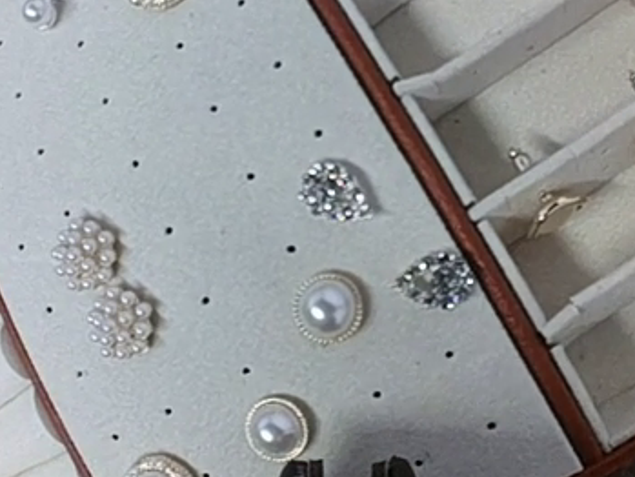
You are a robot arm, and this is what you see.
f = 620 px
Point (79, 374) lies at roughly 116 millimetres from the camera.
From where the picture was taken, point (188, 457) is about 111 millimetres away.
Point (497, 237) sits 99 millimetres from the camera.
